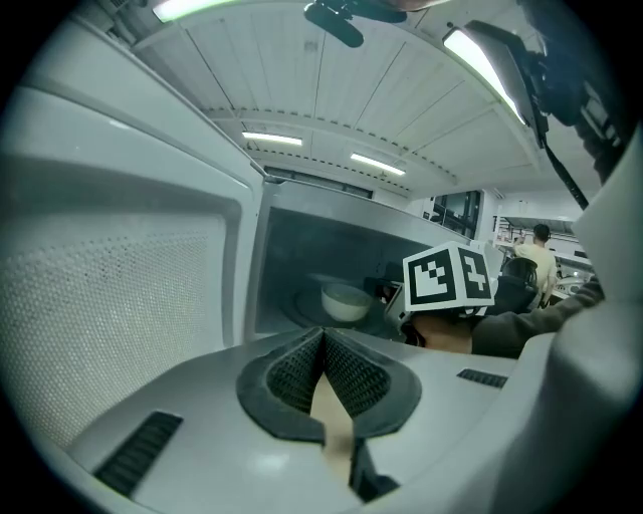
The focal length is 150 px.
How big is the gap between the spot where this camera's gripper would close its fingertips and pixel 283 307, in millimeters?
198

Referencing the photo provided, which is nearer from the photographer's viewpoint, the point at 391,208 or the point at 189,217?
the point at 189,217

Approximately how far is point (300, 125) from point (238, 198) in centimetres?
311.6

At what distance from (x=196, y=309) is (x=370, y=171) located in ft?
15.934

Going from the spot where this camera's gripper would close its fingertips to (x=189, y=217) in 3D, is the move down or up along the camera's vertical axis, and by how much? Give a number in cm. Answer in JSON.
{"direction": "up", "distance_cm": 7.7}

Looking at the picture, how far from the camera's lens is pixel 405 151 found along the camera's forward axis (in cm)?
246.5

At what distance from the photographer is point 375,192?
4507 mm

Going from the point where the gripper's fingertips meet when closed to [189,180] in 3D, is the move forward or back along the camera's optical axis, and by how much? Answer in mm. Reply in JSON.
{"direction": "back", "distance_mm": 49}

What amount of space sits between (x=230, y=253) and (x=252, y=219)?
43mm

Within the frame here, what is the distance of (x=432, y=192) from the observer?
3595mm

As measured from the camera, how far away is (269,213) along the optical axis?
178 mm

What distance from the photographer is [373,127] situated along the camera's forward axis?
2.133 metres

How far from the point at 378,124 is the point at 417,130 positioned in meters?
0.658

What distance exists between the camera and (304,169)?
4.176 m

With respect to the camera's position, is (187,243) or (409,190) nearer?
(187,243)

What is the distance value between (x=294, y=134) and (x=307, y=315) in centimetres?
384.2

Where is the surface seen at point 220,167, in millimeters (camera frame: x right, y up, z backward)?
(-66, 58, -80)

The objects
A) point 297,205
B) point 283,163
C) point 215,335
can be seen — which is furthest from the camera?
point 283,163

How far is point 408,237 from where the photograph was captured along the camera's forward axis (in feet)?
0.647

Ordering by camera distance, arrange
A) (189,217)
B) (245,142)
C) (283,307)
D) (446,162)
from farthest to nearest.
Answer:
(245,142) → (446,162) → (283,307) → (189,217)

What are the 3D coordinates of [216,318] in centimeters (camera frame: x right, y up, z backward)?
(-10.4, -6.1, -12.5)

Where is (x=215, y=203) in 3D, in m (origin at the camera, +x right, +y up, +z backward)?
(-0.075, 0.037, -0.091)

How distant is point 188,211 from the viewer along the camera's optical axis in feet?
0.235

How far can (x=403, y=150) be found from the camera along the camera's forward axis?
245.7 cm

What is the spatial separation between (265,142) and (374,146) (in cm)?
273.2

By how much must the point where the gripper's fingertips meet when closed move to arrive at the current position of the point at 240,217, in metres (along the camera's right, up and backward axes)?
(-0.081, 0.088, -0.015)

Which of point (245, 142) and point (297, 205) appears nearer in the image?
point (297, 205)
